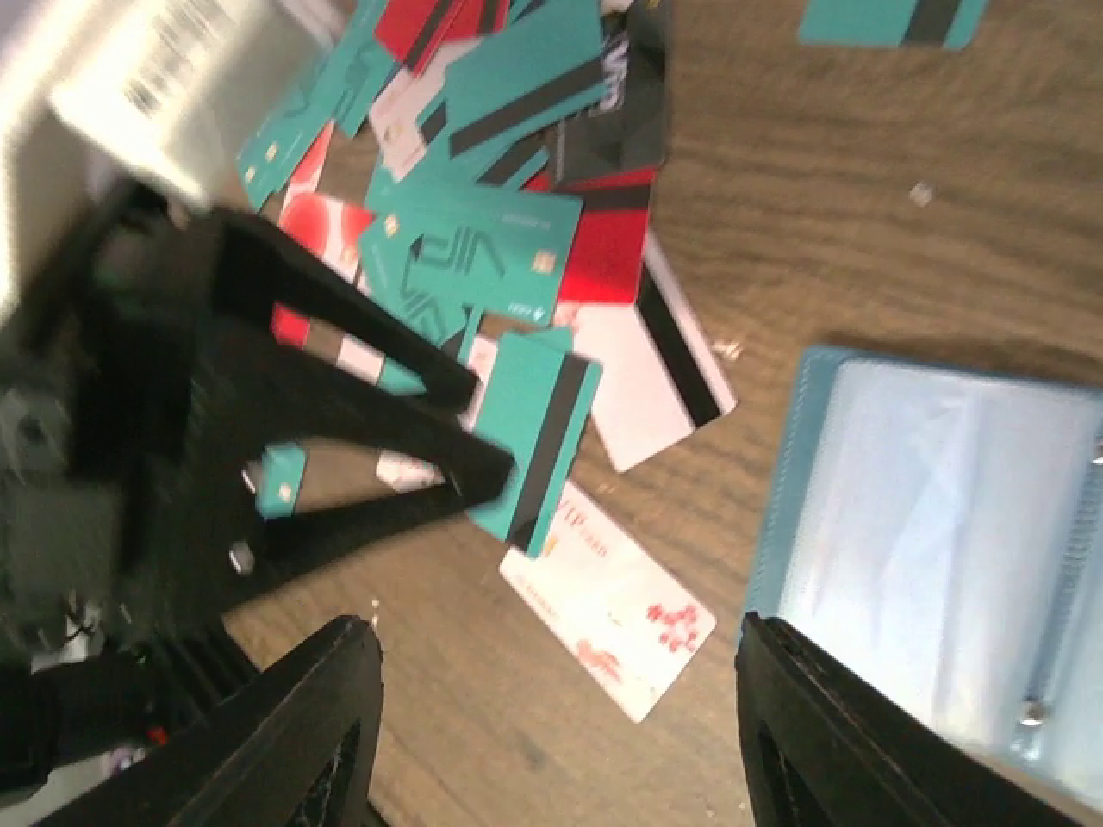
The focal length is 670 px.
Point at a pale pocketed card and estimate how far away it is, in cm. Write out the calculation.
Position in the image: (614, 607)
Endpoints: (545, 547), (678, 672)
Size in the image = √((678 - 545)² + (672 - 547)²) = 183 px
Actual size ≈ 7.1 cm
Depth = focal length × actual size / size in the image = 670 × 7.1 / 183 = 26.0 cm
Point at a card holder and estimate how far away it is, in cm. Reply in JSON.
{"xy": [928, 543], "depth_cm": 18.2}
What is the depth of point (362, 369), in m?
0.351
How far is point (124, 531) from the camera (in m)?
0.121
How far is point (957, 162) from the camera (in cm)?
19.7
